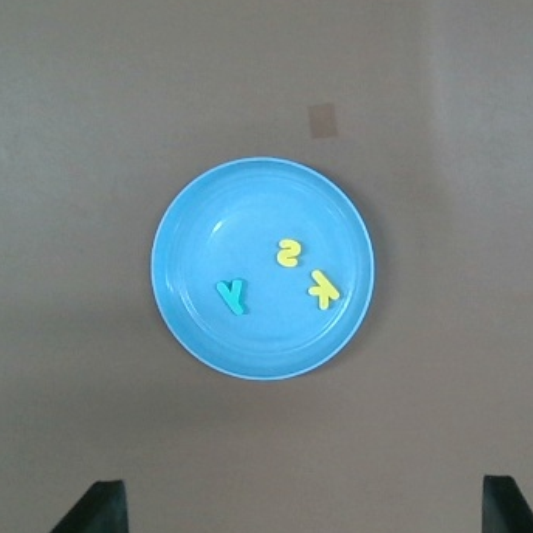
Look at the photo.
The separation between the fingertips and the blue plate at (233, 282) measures 40 centimeters.
